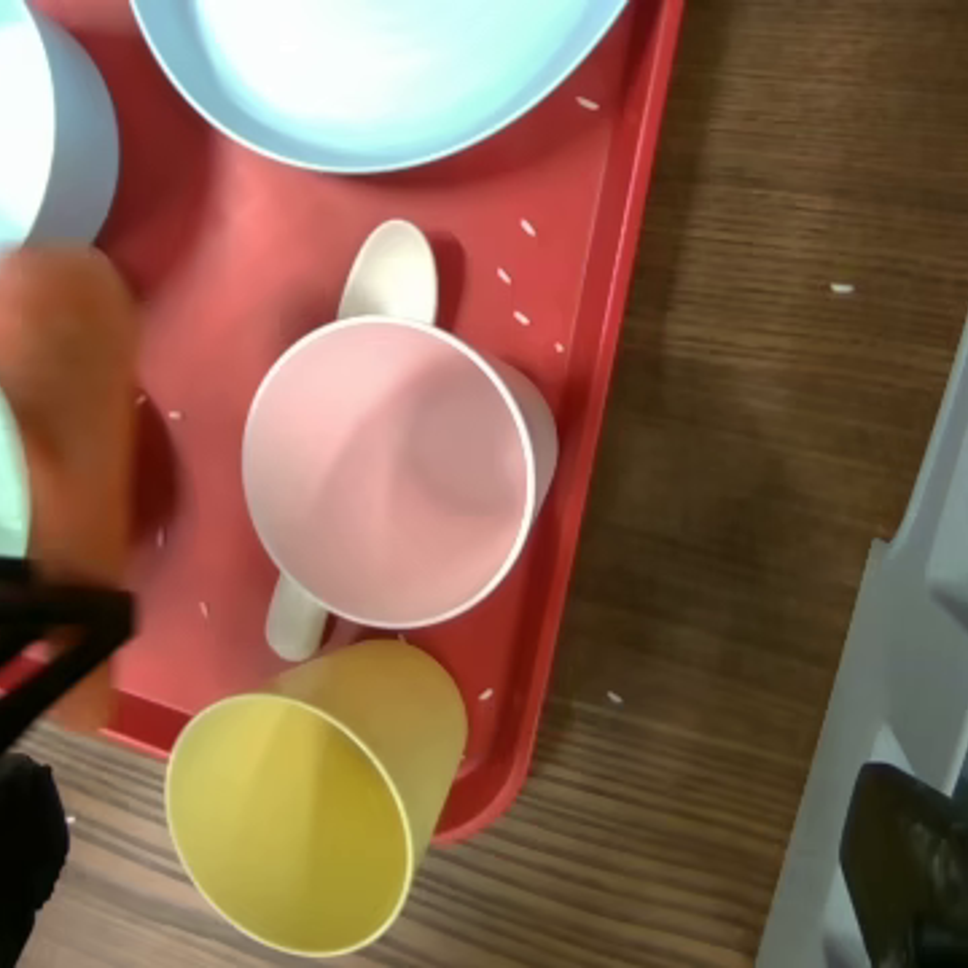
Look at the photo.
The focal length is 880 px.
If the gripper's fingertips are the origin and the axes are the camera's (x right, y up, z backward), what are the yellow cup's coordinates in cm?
-4.5, -6.3, -20.1

